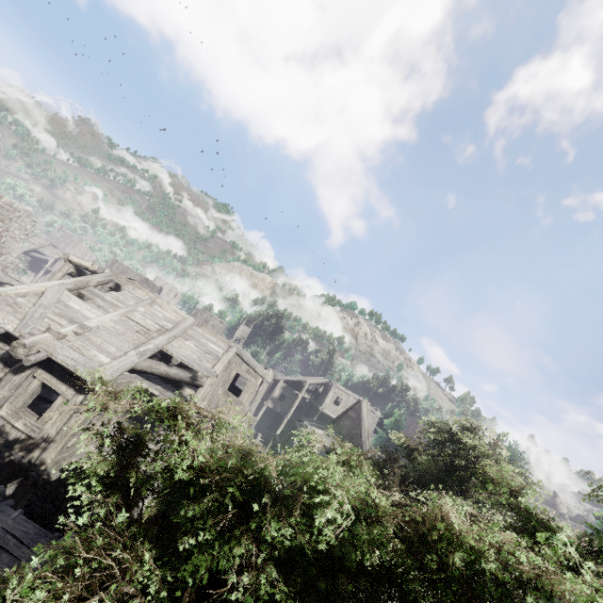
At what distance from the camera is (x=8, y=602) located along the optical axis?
2.63 meters

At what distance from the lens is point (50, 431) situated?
9.03 m

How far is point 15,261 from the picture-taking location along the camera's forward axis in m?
24.7

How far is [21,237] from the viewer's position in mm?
25984

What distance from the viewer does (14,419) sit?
29.1 feet

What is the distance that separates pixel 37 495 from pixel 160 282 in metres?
71.1

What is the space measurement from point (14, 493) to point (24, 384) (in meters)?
2.97

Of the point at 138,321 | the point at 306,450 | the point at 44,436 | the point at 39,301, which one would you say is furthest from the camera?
the point at 138,321

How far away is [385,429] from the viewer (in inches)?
1372

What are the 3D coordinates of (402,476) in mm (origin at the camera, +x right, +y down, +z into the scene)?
(3808, 6571, 11336)

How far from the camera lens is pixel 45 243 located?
44250mm

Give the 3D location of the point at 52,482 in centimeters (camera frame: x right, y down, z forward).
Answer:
(-1040, 757, 1259)

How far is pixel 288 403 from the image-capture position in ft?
118

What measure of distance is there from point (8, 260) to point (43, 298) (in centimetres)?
2021

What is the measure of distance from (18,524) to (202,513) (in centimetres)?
710

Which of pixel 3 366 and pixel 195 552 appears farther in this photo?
pixel 3 366

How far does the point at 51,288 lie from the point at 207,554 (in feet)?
37.2

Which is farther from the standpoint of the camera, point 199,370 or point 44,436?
point 199,370

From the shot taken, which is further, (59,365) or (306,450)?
(59,365)

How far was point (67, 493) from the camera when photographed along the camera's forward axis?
41.3 ft

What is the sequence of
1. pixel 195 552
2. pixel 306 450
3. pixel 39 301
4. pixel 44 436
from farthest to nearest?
1. pixel 39 301
2. pixel 44 436
3. pixel 306 450
4. pixel 195 552

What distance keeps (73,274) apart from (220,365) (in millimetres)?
9334

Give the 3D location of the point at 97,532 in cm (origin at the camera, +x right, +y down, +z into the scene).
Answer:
(-253, 287, 374)
